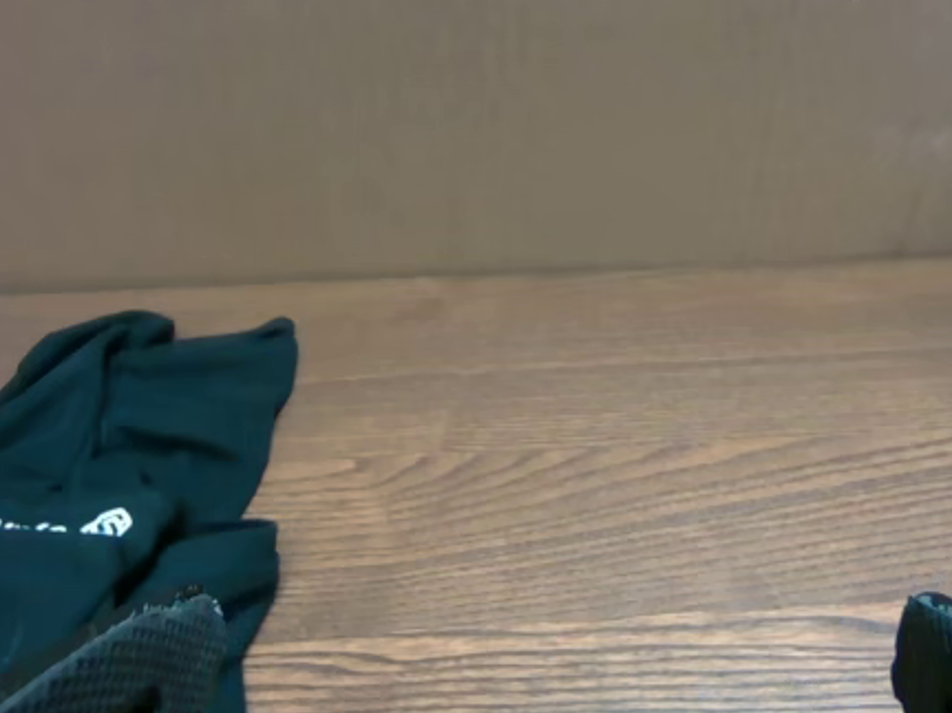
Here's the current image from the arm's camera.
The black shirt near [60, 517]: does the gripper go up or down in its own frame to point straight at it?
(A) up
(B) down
B
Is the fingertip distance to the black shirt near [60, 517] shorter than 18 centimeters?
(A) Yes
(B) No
B
